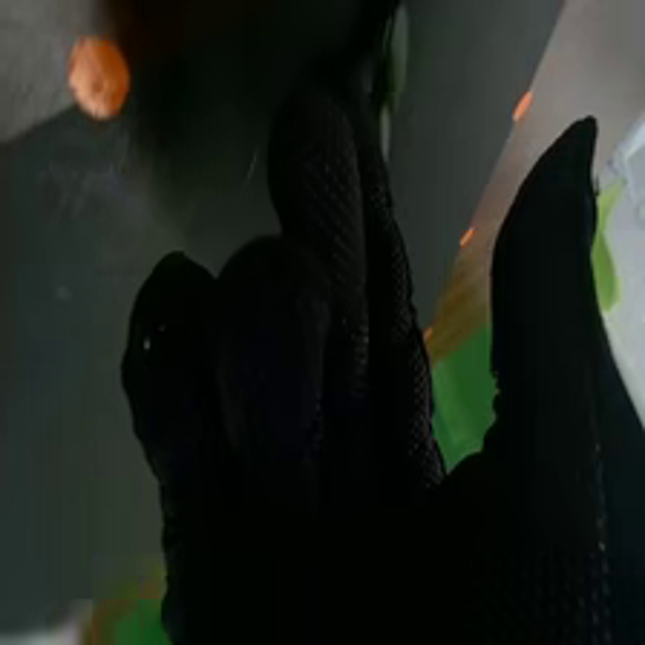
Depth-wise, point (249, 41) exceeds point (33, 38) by 0.023 m.
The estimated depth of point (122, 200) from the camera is 0.103 m.
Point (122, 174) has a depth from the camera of 0.098 m.
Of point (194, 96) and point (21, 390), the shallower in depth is point (194, 96).
